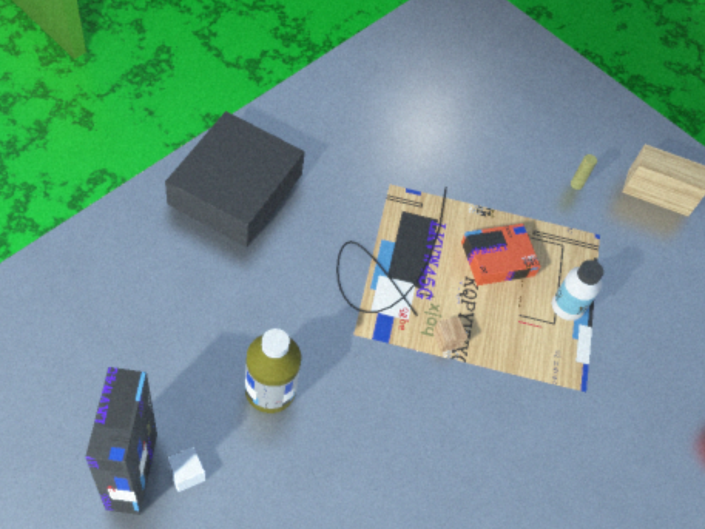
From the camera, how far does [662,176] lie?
1.293m

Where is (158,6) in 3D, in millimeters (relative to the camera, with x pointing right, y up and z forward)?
(-506, 670, 2375)

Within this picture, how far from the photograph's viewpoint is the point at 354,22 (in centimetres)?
243.0

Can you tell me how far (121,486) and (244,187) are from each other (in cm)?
44.3

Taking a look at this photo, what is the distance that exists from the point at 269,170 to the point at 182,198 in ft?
0.398

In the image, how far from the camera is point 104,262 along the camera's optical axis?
1.177 metres

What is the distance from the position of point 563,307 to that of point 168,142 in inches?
48.49

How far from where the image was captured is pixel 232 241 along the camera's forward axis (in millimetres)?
1219

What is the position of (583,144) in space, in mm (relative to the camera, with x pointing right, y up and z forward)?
(347, 180, 1387)

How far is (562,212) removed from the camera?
4.310 feet

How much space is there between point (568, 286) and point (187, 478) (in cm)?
53.5

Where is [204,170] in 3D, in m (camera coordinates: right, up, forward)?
(-0.197, 0.125, 1.210)

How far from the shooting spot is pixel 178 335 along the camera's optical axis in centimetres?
113.5

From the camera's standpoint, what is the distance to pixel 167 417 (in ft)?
3.529

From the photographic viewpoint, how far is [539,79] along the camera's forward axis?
4.749 ft

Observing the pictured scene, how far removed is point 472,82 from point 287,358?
622 mm

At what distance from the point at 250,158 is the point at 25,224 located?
0.950 meters

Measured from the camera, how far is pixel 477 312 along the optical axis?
1207 mm
